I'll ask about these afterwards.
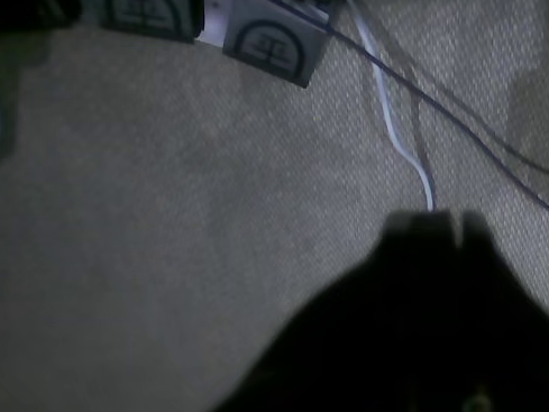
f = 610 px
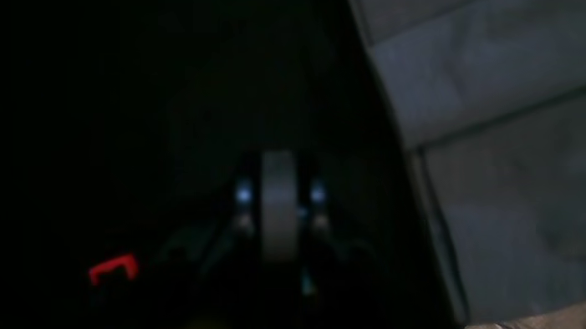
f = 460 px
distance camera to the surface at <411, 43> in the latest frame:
196 mm
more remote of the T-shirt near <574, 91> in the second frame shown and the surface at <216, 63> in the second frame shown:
the surface at <216, 63> in the second frame shown
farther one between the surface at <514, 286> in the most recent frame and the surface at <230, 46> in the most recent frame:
the surface at <230, 46> in the most recent frame
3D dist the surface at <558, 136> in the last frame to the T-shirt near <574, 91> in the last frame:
19 mm
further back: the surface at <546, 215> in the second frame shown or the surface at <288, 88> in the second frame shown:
the surface at <288, 88> in the second frame shown
